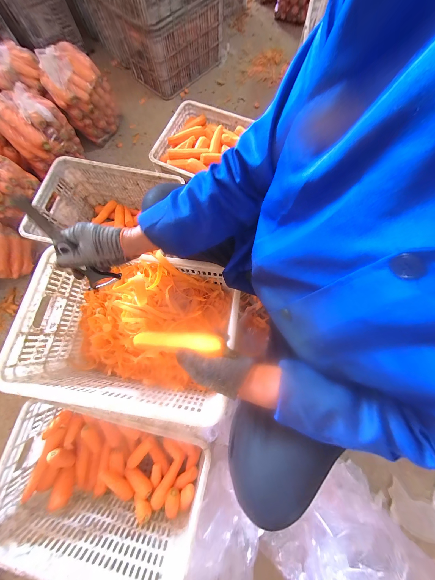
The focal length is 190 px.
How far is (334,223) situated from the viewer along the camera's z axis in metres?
0.182

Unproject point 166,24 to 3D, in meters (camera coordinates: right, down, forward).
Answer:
(-0.255, -1.325, 0.942)

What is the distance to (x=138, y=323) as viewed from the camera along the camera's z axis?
0.582 meters

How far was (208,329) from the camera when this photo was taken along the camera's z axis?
62.2cm

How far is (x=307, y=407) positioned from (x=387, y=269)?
22.0 cm

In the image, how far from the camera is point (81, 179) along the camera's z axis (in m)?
0.827

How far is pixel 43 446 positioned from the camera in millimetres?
566

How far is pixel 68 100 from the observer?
2.888 ft

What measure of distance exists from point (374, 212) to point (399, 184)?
2.2 cm

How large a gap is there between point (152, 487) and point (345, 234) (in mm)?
923

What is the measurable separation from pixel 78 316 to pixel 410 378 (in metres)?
0.904

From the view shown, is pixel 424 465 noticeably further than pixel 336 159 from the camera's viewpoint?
Yes

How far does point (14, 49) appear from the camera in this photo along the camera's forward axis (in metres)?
0.881

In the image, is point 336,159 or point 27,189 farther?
point 27,189

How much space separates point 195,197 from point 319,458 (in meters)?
0.476

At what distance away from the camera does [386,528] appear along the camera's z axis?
0.513 m

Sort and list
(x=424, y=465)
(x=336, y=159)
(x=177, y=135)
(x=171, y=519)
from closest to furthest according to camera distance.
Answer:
(x=336, y=159) < (x=424, y=465) < (x=171, y=519) < (x=177, y=135)

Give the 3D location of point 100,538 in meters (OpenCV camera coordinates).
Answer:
(-0.322, 0.685, 0.519)

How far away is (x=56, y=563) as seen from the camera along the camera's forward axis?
17.98 inches

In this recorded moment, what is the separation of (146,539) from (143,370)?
1.484 feet

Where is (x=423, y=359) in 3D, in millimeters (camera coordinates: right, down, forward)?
(180, 61, 165)

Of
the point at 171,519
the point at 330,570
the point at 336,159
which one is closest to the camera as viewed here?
the point at 336,159
